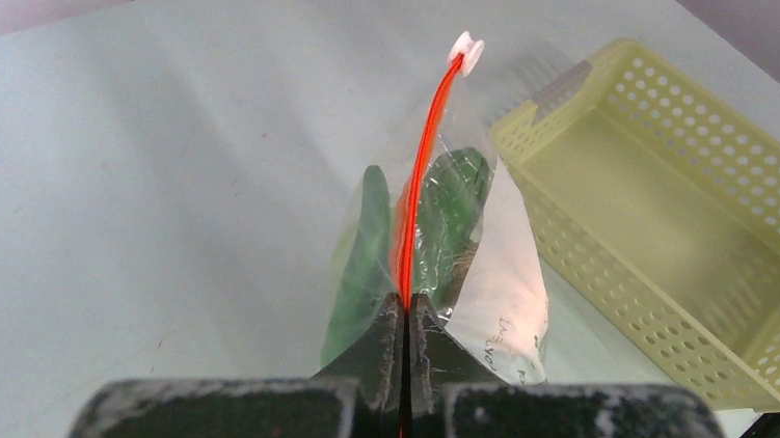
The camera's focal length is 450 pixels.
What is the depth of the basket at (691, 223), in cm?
41.1
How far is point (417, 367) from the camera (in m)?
0.089
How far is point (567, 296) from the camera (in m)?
0.396
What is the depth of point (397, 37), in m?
0.520
